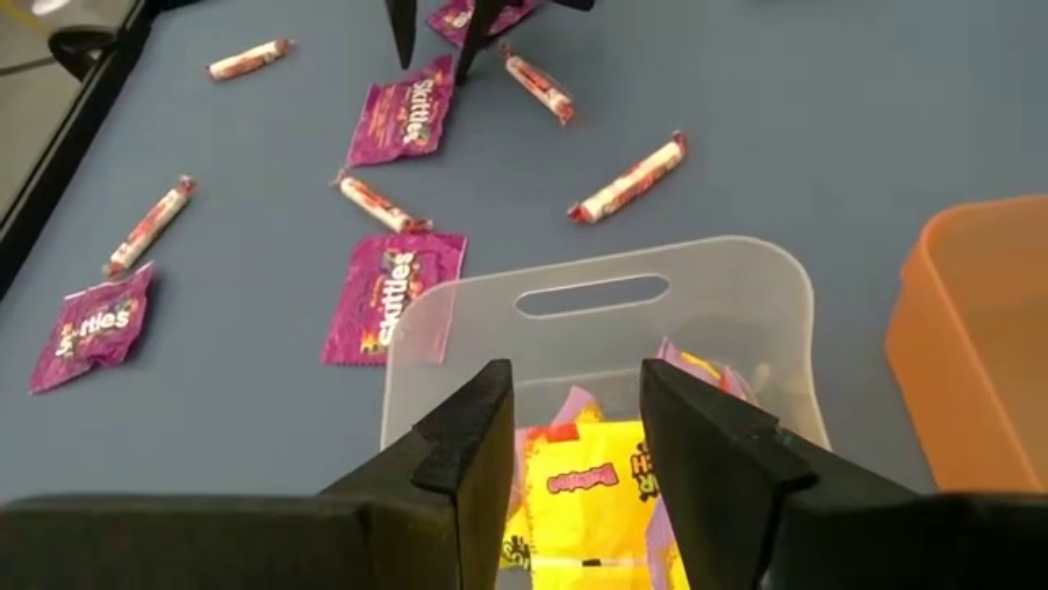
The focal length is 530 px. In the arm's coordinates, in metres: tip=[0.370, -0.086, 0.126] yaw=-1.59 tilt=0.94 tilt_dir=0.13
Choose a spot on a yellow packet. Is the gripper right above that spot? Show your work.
Yellow packet: at (591, 489)
Where the gripper would land: (610, 488)
Gap right in the picture: about -0.006 m
Gap up in the picture: about 0.000 m
Picture right, in the arm's axes = (cos(yaw), sin(yaw)) = (cos(-1.59), sin(-1.59)) = (-0.019, -1.000)
Picture up, in the arm's axes = (-sin(yaw), cos(yaw)) = (1.000, -0.019)
Move = gap right * picture right + gap up * picture up = -0.006 * (-0.019, -1.000) + 0.000 * (1.000, -0.019) = (0.000, 0.006) m
Target = tip + move = (0.370, -0.086) + (0.000, 0.006) = (0.370, -0.080) m
Distance to move = sqrt(0.000^2 + 0.006^2) = 0.006 m
Lined up (within 0.02 m)? 0.006 < 0.02, so yes
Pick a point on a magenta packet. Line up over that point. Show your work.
Magenta packet: at (398, 131)
Where the gripper would land: (610, 488)
Gap right in the picture: about -0.124 m
Gap up in the picture: about 0.249 m
Picture right, in the arm's axes = (cos(yaw), sin(yaw)) = (cos(-1.59), sin(-1.59)) = (-0.019, -1.000)
Picture up, in the arm's axes = (-sin(yaw), cos(yaw)) = (1.000, -0.019)
Move = gap right * picture right + gap up * picture up = -0.124 * (-0.019, -1.000) + 0.249 * (1.000, -0.019) = (0.251, 0.119) m
Target = tip + move = (0.370, -0.086) + (0.251, 0.119) = (0.621, 0.033) m
Distance to move = sqrt(0.251^2 + 0.119^2) = 0.278 m
Lined up before the move (within 0.02 m)? 0.278 >= 0.02, so no
